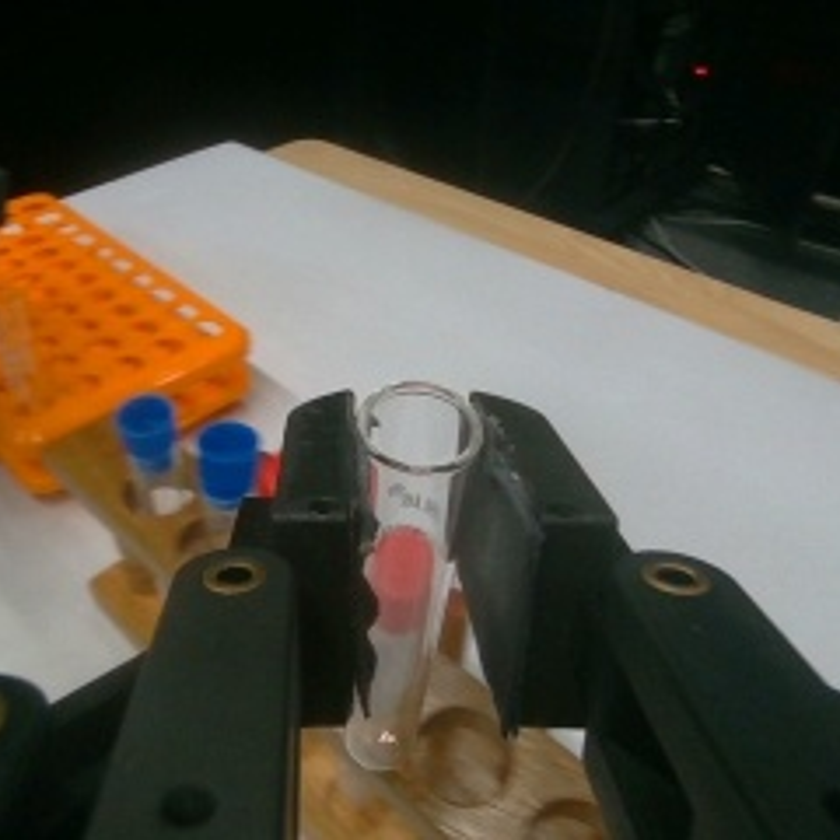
Planning a pinch grasp on the blue cap located at (229, 439): how wide is it?
0.5 inches
Quick one: depth of the orange rack?
15.3 inches
For this image, determine the depth of the blue cap located at (229, 439).
7.6 inches
Determine the length of the blue cap located at (229, 439).
0.8 inches
